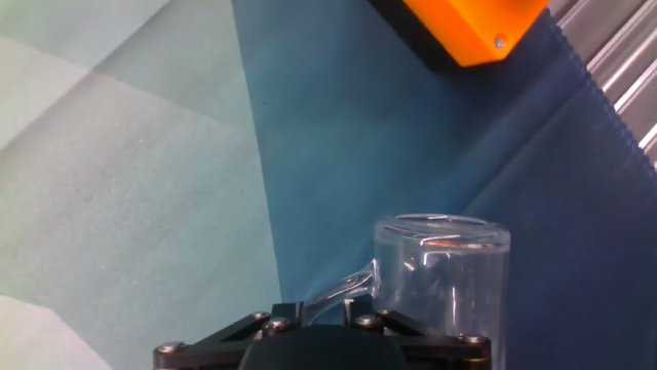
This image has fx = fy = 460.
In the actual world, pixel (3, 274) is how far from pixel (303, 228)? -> 151 millimetres
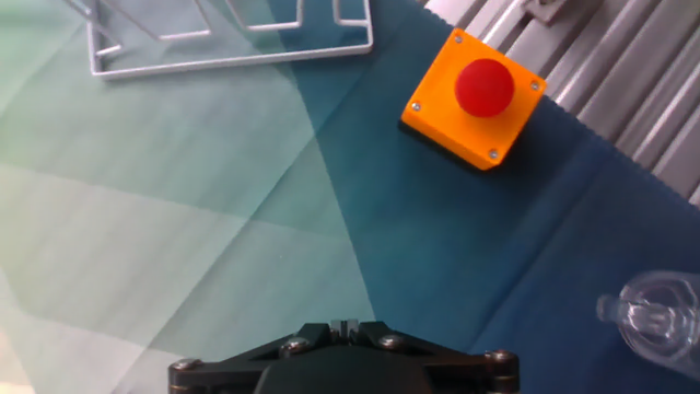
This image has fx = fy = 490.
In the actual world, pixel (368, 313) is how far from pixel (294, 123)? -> 170 millimetres
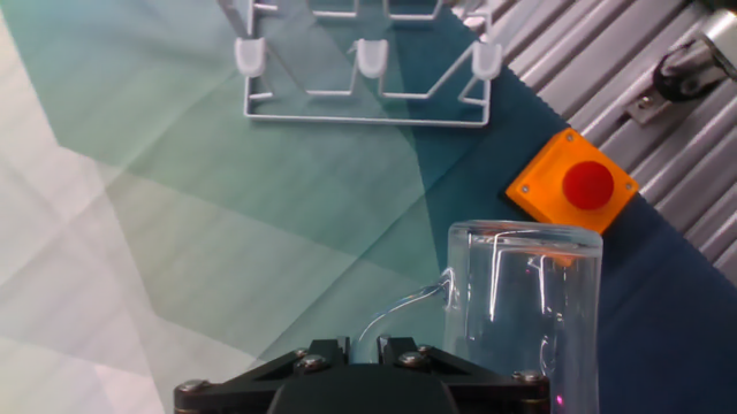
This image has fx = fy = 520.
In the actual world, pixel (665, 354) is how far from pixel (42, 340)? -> 583 millimetres
